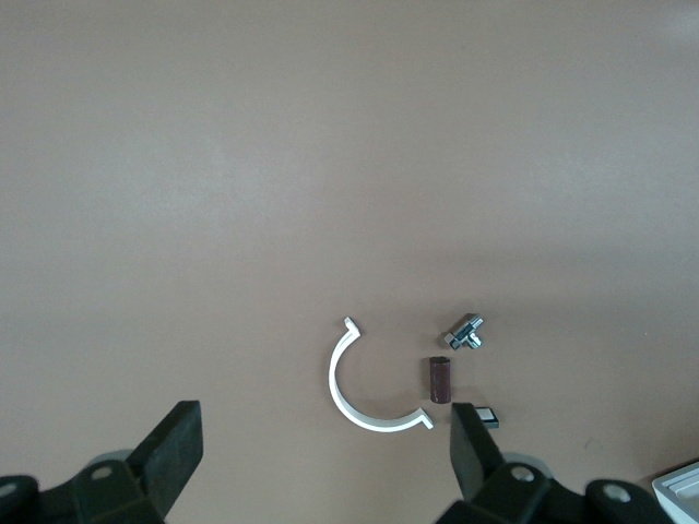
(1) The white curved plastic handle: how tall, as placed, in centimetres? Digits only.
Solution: 2.0
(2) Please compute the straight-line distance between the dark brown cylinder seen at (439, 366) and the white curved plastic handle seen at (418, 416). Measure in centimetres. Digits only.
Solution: 8.4
